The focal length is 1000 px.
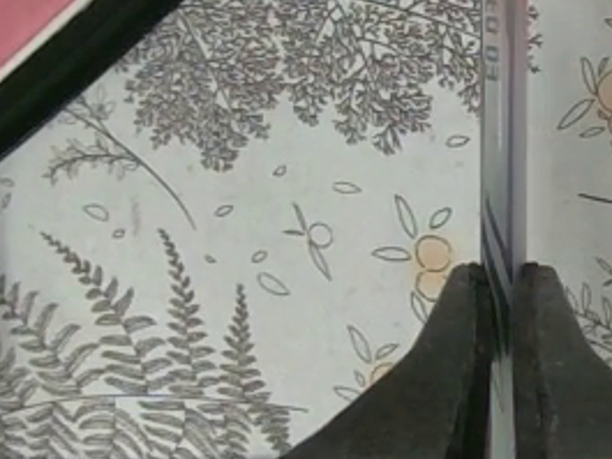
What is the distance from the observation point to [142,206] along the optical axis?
0.943 feet

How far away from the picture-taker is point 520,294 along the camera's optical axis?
127 millimetres

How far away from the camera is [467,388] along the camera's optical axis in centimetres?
9.7

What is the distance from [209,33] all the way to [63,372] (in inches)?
4.55

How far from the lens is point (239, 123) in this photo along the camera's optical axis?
26.5 centimetres

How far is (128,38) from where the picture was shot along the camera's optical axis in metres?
0.275

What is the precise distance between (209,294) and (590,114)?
0.388 ft

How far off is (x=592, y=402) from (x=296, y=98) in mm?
172

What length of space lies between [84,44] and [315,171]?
0.073 m

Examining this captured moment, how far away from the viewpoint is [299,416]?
27.3 centimetres

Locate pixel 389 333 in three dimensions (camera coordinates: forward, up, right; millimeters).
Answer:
(253, -26, 22)

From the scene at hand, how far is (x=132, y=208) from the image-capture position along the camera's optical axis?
11.40 inches

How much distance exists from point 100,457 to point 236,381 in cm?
5.9

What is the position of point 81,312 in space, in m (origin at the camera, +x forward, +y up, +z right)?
(0.307, -0.023, -0.062)

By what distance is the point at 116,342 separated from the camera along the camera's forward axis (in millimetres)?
303

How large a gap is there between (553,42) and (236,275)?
108mm

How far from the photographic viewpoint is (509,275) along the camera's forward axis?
5.39 inches

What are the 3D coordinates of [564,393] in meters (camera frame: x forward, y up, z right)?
(0.092, -0.016, 0.024)
